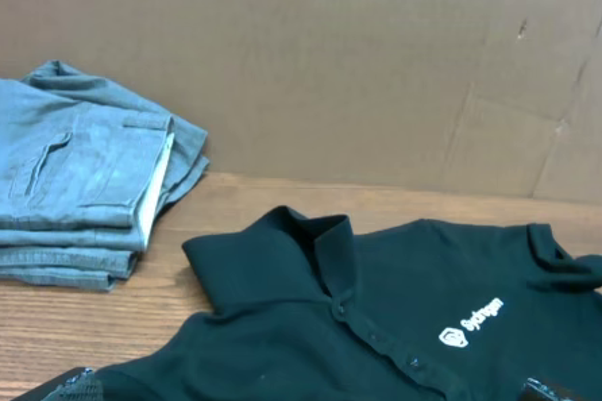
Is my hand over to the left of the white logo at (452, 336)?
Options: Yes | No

Yes

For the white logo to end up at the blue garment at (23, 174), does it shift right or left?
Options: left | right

left

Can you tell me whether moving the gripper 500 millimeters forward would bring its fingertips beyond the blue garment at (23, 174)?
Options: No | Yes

Yes

